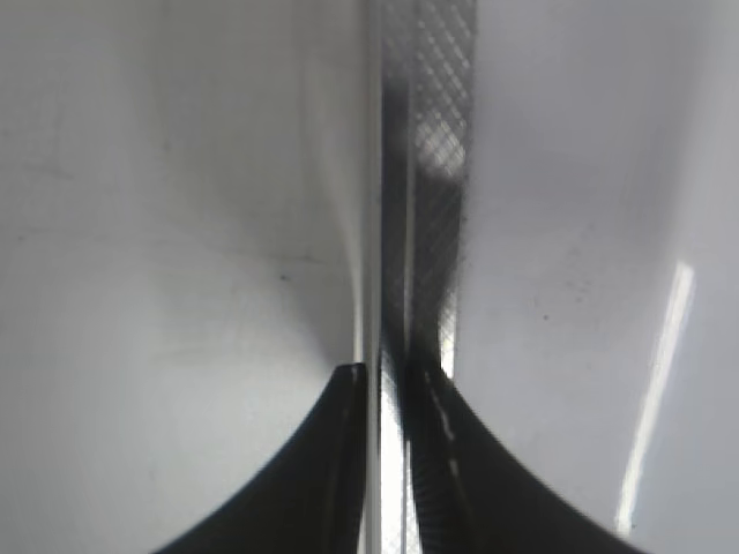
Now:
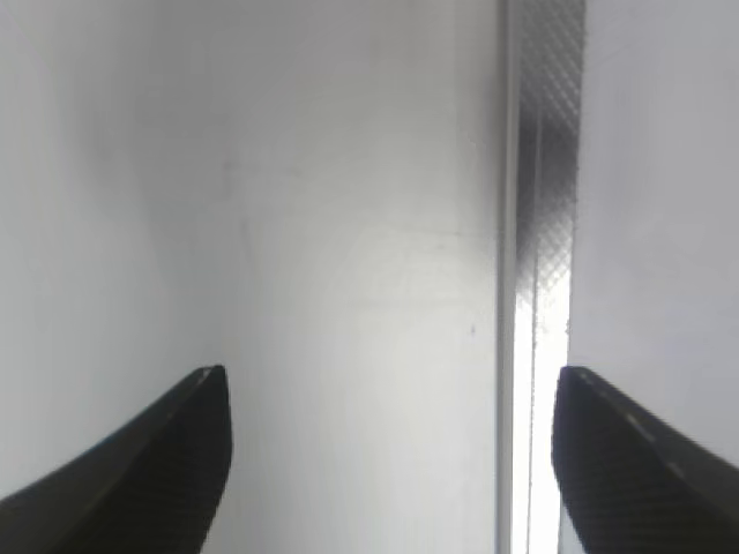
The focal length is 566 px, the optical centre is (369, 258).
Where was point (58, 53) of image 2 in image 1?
out of view
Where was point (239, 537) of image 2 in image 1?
out of view
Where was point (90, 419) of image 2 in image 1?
out of view
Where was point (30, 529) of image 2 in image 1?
on the gripper
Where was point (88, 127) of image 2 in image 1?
out of view
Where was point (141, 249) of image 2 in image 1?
out of view
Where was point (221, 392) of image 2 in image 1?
on the gripper
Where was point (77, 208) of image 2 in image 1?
out of view
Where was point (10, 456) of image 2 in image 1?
out of view
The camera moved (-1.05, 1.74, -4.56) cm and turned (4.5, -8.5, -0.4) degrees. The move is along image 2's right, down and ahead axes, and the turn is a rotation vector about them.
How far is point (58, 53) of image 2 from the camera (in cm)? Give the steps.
Same point in image 1: out of view, so can't triangulate
Depth ~ 16.3 cm
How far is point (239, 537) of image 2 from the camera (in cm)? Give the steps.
Same point in image 1: out of view, so can't triangulate
Depth ~ 21.8 cm
